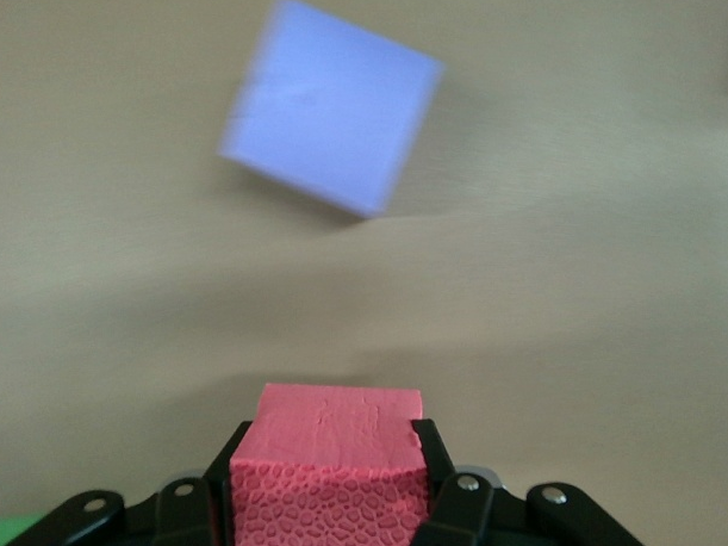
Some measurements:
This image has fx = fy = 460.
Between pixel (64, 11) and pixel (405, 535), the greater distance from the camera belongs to pixel (64, 11).
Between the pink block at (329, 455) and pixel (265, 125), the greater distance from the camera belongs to pixel (265, 125).
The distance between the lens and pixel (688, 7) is 0.219 meters.
